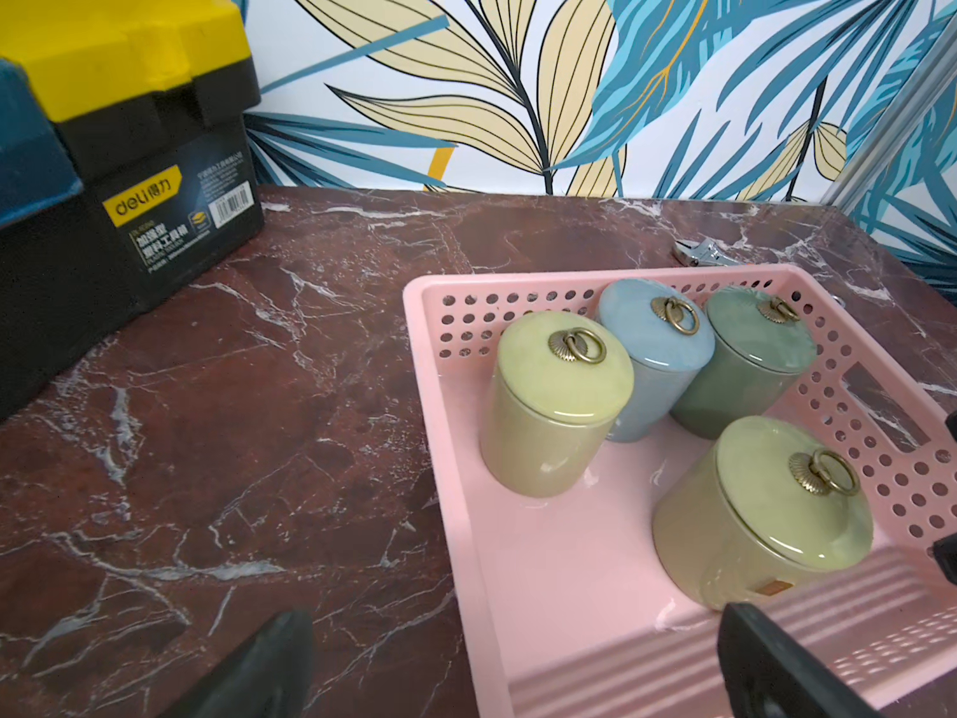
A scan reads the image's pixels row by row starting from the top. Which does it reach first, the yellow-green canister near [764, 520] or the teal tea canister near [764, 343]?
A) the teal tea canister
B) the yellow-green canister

A

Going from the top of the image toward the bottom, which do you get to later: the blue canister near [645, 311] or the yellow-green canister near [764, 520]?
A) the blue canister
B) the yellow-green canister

B

